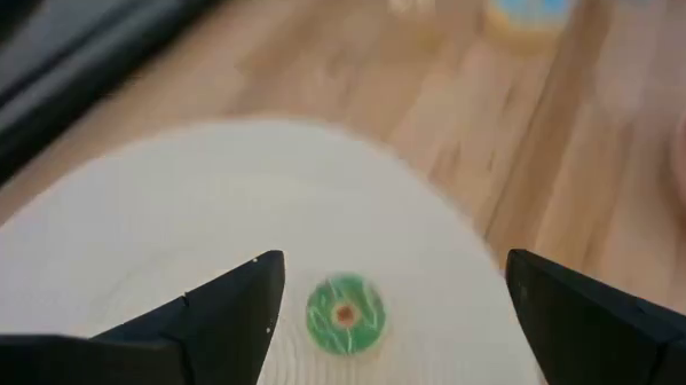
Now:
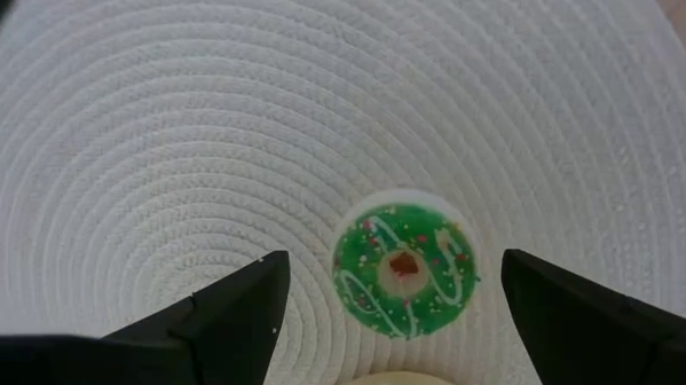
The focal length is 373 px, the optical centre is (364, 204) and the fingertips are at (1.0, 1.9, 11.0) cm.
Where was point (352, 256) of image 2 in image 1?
[318, 297]
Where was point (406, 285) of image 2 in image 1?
[346, 323]
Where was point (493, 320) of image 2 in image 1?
[397, 349]
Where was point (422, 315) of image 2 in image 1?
[355, 335]
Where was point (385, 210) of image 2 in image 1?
[336, 276]
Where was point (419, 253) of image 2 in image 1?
[355, 303]
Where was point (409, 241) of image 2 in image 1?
[349, 294]
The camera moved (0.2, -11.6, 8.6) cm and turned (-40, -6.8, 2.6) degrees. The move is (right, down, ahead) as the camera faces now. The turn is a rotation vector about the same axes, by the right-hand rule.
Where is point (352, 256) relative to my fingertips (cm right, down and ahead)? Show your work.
In image 1: (318, 297)
Lens distortion: small
Corrected for the turn = (318, 297) rotated by (40, 6.8, -2.6) degrees = (361, 23)
Parallax in y = 23 - 256 = -233 px
Pixels from centre = 23 - 204 = -181 px
Depth = (focal length * move down - pixels from centre * move ahead) / parallax = (373 * (-11.6) - (-181) * 8.6) / (-233) = (-4326.8 - (-1556.6)) / (-233) = -2770.2 / (-233) = 11.9 cm
Right of the camera = (x - centre x) * depth / focal length = (352 - 364) * 11.9 / 373 = -0.4 cm
Down from the camera = (y - centre y) * depth / focal length = (256 - 204) * 11.9 / 373 = 1.7 cm
From the fingertips = (right, down, depth) - fingertips = (-0.4, 1.7, 11.9) - (1.0, 1.9, 11.0) = (-1.4, -0.2, 0.9) cm
Between the fingers? maybe
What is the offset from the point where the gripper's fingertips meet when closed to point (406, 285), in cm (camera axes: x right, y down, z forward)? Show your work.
In image 1: (346, 323)
Lens distortion: small
Corrected for the turn = (346, 323) rotated by (40, 6.8, -2.6) degrees = (392, 50)
Parallax in y = 50 - 285 = -235 px
Pixels from centre = 50 - 204 = -154 px
Depth = (focal length * move down - pixels from centre * move ahead) / parallax = (373 * (-11.6) - (-154) * 8.6) / (-235) = (-4326.8 - (-1324.4)) / (-235) = -3002.4 / (-235) = 12.8 cm
Right of the camera = (x - centre x) * depth / focal length = (406 - 364) * 12.8 / 373 = 1.4 cm
Down from the camera = (y - centre y) * depth / focal length = (285 - 204) * 12.8 / 373 = 2.8 cm
From the fingertips = (right, down, depth) - fingertips = (1.4, 2.8, 12.8) - (1.0, 1.9, 11.0) = (0.4, 0.9, 1.8) cm
Between the fingers? maybe
